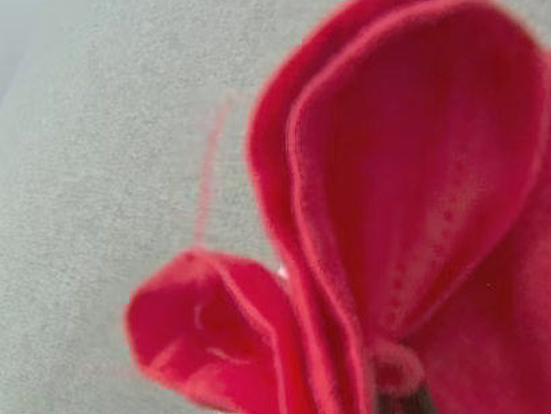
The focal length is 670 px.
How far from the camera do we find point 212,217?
1.010ft

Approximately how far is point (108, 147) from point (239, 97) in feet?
0.409

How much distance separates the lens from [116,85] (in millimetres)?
454

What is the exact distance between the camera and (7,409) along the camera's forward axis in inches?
16.03

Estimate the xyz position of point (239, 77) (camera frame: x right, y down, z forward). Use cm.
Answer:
(-1.7, -6.3, 34.4)

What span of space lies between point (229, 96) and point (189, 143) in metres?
0.032

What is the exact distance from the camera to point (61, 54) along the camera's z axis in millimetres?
572

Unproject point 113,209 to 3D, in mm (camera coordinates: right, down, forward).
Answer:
(-91, 3, 386)

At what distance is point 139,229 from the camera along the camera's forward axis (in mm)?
356

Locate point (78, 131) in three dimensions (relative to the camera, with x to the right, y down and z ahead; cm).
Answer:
(-13.2, -4.9, 47.2)

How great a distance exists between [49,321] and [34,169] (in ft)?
0.489

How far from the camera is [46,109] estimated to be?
543 mm

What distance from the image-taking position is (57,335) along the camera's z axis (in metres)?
0.386

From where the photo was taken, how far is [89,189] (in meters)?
0.422

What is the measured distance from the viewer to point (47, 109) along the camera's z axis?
21.20 inches
